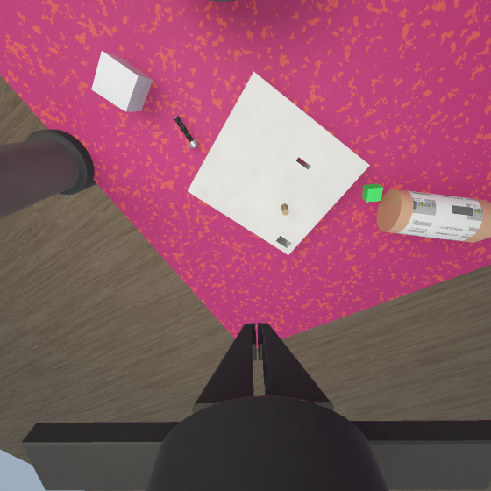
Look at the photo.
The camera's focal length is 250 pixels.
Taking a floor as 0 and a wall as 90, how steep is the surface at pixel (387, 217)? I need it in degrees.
90
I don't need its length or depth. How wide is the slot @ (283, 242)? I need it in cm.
1.1
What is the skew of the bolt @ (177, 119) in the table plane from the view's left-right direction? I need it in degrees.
59
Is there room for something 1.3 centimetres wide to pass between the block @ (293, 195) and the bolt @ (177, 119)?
Yes.
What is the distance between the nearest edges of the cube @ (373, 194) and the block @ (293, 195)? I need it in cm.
2.7
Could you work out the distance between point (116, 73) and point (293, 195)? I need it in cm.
25.1
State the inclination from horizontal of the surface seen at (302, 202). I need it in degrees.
0
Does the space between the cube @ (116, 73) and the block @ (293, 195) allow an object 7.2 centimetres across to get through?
Yes.
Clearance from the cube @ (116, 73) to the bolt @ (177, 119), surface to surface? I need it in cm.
4.3
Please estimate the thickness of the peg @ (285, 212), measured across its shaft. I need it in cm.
0.9
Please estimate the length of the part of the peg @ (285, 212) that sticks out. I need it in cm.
2.1
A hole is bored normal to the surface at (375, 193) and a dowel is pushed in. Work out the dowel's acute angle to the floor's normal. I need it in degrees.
1
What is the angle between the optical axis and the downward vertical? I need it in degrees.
29
